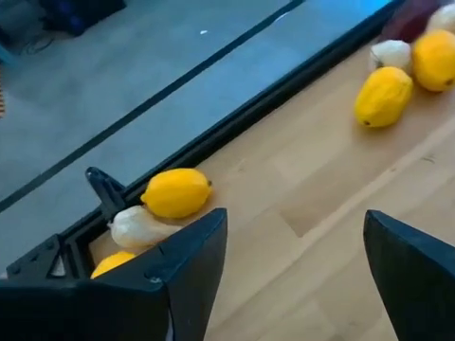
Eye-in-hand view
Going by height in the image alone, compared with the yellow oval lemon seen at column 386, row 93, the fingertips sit lower.
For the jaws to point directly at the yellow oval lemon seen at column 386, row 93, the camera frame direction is up.
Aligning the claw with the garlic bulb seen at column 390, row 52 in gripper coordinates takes 0.126 m right and 0.066 m up.
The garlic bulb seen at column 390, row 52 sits 0.296 m from the gripper's fingertips.
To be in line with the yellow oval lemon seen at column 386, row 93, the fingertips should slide 0.111 m right.
